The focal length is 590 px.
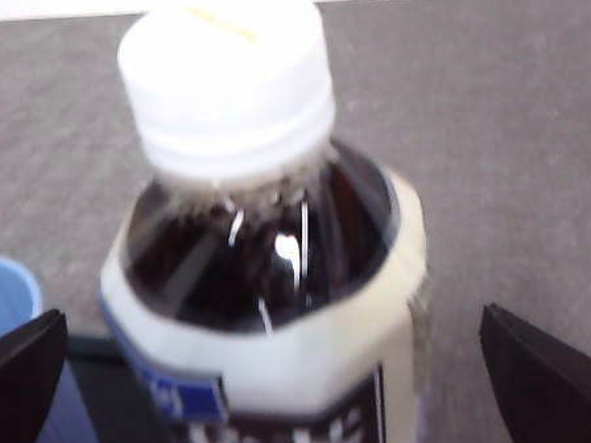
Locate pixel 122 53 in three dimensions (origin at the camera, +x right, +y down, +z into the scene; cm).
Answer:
(-2.5, -2.4, 8.3)

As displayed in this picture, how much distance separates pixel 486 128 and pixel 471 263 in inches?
4.89

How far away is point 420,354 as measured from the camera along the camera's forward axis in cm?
10.1

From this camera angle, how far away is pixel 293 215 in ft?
0.285

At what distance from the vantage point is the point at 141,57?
82mm

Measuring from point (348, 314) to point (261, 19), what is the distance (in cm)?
4.6

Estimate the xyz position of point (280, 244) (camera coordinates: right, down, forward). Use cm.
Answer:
(-0.2, 0.3, 8.6)

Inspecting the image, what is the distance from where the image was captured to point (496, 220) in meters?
0.338

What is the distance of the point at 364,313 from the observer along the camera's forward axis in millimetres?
87

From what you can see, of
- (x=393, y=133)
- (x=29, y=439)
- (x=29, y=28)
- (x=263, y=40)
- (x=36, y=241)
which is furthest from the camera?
(x=29, y=28)

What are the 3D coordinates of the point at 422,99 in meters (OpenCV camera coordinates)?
(0.093, -0.090, 0.436)

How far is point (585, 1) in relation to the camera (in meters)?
0.512

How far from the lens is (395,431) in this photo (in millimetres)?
99

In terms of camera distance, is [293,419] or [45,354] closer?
[293,419]

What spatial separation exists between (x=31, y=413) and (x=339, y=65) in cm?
42.5

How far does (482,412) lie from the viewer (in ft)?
0.849

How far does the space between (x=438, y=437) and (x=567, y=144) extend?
0.711ft

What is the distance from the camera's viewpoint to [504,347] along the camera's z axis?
11.3 cm

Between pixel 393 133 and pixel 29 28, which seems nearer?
pixel 393 133

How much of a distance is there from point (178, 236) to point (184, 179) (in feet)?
0.035

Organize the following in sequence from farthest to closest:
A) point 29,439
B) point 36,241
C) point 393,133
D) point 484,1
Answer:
point 484,1 → point 393,133 → point 36,241 → point 29,439

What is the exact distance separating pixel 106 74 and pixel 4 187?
0.162 meters
